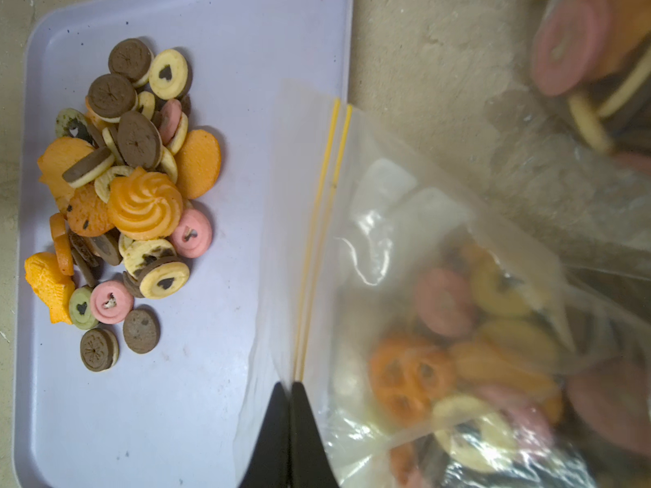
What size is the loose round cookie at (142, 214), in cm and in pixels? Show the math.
Actual size ≈ 3.9 cm
Edge pixels: (137, 239), (153, 172)
Size in pixels = √((153 - 137)² + (239 - 172)²) = 69 px
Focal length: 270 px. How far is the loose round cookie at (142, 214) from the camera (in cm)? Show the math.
Depth = focal length × actual size / size in pixels = 270 × 3.9 / 69 = 15.3 cm
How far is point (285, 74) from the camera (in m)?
0.17
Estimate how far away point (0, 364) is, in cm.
26.8
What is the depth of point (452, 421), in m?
0.13
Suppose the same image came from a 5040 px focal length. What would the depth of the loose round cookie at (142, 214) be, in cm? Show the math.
Depth = focal length × actual size / size in pixels = 5040 × 3.9 / 69 = 284.9 cm
